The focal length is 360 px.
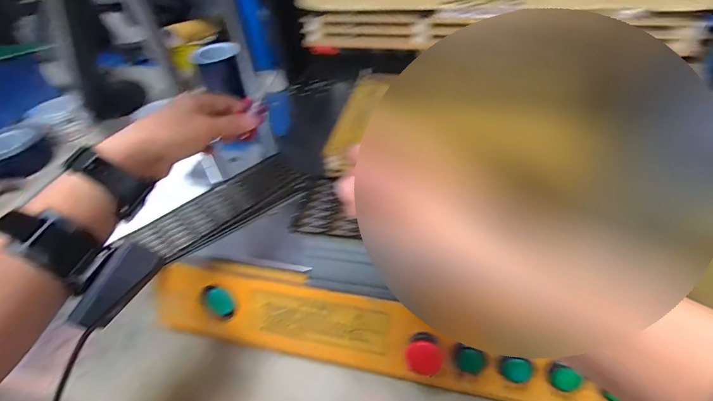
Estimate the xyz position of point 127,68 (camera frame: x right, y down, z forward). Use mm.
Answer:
(-626, -361, 991)

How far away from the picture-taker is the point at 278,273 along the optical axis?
39.3 cm

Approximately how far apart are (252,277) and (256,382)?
117 mm

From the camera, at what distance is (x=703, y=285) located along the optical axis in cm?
32.9

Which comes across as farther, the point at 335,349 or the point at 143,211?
the point at 143,211

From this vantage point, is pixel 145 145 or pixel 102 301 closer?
pixel 102 301

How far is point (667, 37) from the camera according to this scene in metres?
0.261

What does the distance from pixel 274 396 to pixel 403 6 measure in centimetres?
40.1

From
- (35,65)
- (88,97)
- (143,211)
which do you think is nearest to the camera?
(143,211)

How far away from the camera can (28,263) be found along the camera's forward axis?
24.1cm

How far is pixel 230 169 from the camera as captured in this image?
1.862 ft

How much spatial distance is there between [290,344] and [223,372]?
0.082 metres

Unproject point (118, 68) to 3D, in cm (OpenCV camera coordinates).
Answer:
(-62.8, -34.9, 95.7)

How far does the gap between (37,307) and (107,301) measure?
0.041 metres

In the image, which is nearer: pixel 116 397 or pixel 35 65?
pixel 116 397

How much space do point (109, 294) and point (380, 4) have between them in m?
0.305

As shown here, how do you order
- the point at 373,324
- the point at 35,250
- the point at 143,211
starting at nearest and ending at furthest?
1. the point at 35,250
2. the point at 373,324
3. the point at 143,211

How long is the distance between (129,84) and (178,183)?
0.653 metres

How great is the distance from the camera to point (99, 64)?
0.883 meters

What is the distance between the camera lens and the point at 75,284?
26.1 centimetres

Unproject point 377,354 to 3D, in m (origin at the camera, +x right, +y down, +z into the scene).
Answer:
(0.023, 0.165, 0.387)

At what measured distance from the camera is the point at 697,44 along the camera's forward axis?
0.852 feet

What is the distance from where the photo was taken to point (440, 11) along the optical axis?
0.934ft
